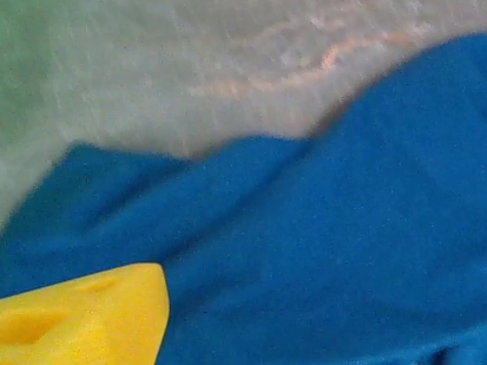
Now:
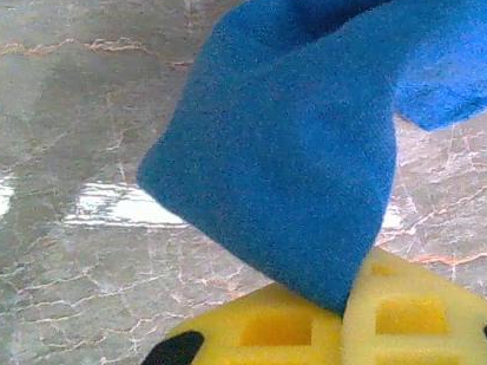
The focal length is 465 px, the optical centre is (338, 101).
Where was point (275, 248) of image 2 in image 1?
moved
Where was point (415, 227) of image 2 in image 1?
out of view
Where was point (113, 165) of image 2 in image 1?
out of view
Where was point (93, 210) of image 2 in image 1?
out of view
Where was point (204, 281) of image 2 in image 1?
out of view
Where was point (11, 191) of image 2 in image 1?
out of view
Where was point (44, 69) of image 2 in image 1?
out of view
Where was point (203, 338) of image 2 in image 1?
on the gripper
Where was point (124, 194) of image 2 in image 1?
out of view
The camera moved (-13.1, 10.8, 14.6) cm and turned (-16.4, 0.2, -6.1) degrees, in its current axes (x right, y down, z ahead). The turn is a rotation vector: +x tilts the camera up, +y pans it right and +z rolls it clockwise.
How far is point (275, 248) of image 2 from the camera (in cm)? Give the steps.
In image 1: it moved, so can't triangulate
Depth ≈ 7.3 cm
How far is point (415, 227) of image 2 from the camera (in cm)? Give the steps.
In image 1: out of view, so can't triangulate
Depth ≈ 18.9 cm
